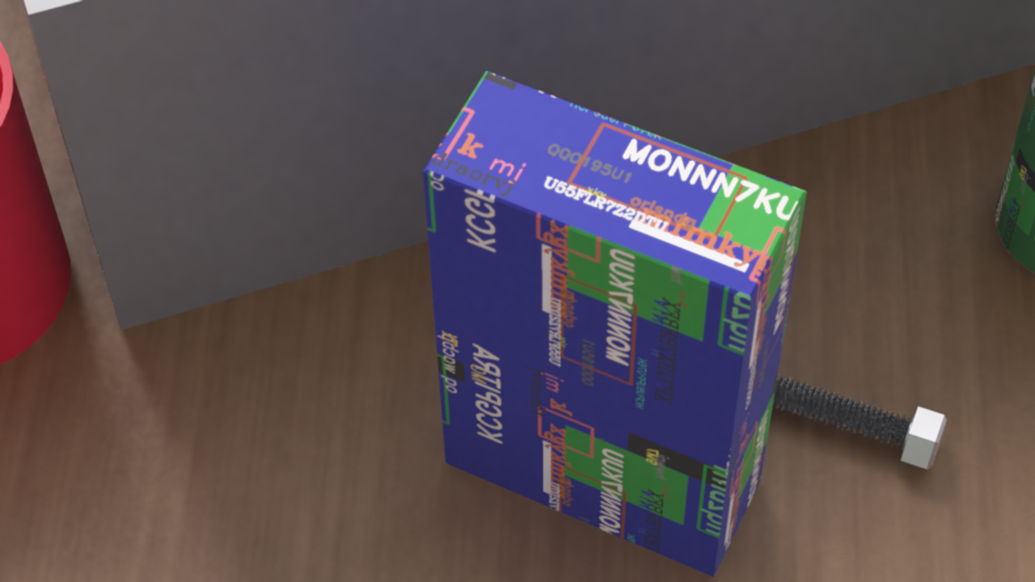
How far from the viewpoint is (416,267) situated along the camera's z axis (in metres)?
0.82

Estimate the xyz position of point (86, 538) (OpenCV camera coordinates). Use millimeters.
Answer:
(-142, 82, 760)

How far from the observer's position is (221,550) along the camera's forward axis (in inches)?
29.79

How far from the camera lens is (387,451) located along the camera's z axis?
0.78 meters

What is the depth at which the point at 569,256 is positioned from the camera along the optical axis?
2.081ft

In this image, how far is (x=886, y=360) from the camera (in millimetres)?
794

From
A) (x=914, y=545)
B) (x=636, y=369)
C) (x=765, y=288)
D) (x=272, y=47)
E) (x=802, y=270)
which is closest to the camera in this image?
(x=765, y=288)

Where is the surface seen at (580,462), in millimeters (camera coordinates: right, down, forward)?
(20, 54, 728)

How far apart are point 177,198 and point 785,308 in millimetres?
209

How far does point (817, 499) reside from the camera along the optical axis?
764 millimetres

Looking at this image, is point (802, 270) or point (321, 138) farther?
point (802, 270)

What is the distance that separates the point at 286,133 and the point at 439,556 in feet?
0.48

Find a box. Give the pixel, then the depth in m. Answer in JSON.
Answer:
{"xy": [607, 317], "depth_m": 0.650}

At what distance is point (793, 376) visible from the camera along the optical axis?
791mm

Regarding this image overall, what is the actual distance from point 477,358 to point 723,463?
0.08m

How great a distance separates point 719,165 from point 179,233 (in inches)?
8.55

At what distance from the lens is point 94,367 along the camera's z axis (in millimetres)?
796

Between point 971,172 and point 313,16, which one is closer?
point 313,16
